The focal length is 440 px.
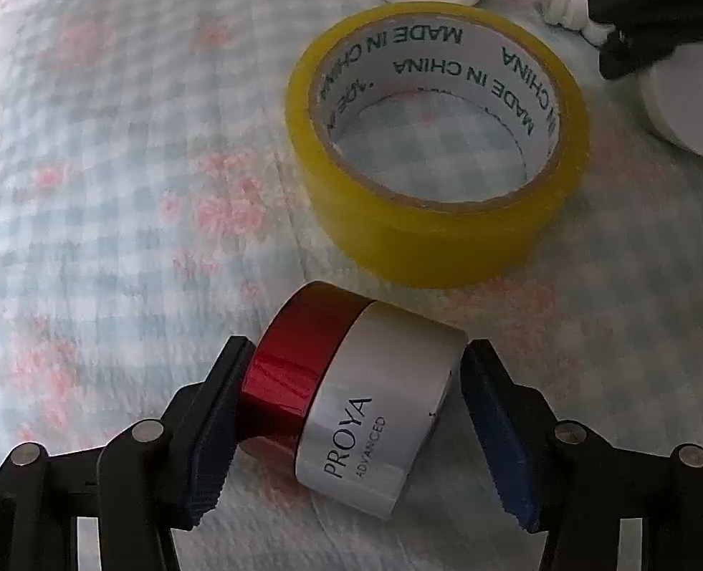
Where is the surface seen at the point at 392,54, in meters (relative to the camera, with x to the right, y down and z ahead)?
(0.014, -0.080, 0.138)

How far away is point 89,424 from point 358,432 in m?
0.090

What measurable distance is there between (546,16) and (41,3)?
0.316 metres

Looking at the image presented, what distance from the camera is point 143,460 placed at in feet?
0.235

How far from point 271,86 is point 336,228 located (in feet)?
0.249

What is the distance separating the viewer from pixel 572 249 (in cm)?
13.2

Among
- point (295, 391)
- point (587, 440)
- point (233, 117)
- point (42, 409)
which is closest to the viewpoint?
point (587, 440)

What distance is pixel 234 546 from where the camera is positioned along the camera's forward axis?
0.362 ft

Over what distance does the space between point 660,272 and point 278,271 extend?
0.129 m

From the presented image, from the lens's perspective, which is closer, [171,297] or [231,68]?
[171,297]

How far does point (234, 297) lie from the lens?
0.133 metres

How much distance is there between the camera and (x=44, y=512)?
59mm

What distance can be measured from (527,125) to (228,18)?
0.144 metres

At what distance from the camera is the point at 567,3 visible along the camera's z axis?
150 millimetres

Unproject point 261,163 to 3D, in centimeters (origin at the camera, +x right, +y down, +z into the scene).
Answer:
(-3.1, -4.2, 14.8)

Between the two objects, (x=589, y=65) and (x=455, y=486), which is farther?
(x=589, y=65)

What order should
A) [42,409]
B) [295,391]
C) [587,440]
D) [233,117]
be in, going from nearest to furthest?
[587,440] < [295,391] < [42,409] < [233,117]

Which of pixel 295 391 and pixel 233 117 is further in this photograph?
pixel 233 117

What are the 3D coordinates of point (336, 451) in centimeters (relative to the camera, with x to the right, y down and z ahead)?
(-0.4, 3.8, 9.7)

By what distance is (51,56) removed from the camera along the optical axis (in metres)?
0.178

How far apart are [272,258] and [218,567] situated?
0.322ft

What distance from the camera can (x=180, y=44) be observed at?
0.172 meters

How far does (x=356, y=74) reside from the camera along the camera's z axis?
13.7cm
